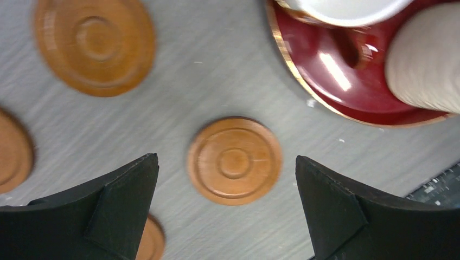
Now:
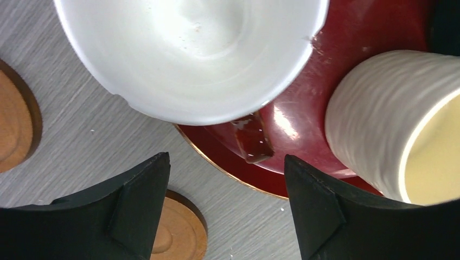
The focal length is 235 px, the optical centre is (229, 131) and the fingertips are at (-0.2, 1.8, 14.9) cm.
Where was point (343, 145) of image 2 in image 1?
[408, 73]
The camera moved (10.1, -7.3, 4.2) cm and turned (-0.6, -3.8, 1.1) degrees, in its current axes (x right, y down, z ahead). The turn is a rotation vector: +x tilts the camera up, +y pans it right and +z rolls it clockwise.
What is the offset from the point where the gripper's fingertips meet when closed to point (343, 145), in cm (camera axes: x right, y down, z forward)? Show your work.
Match in image 1: (408, 73)
Lens distortion: small
With the camera's turn undone = (408, 73) rotated by (0.6, 3.8, -1.1) degrees = (433, 63)
Disparity in x = 433 - 343 = 90 px
Pixels from centre = 433 - 229 = 204 px
Depth = (focal length · move right - pixels from centre · move ahead) / disparity = (235 · 10.1 - 204 · 4.2) / 90 = (2373.5 - 856.8) / 90 = 1516.7 / 90 = 16.9 cm
Right of the camera = (x - centre x) · depth / focal length = (343 - 229) · 16.9 / 235 = 8.2 cm
Down from the camera = (y - centre y) · depth / focal length = (145 - 131) · 16.9 / 235 = 1.0 cm
Offset = (right, down, depth) - fingertips = (8.2, 1.0, 16.9) - (-0.2, 1.8, 14.9) = (8.4, -0.8, 2.0) cm
Between the fingers? no
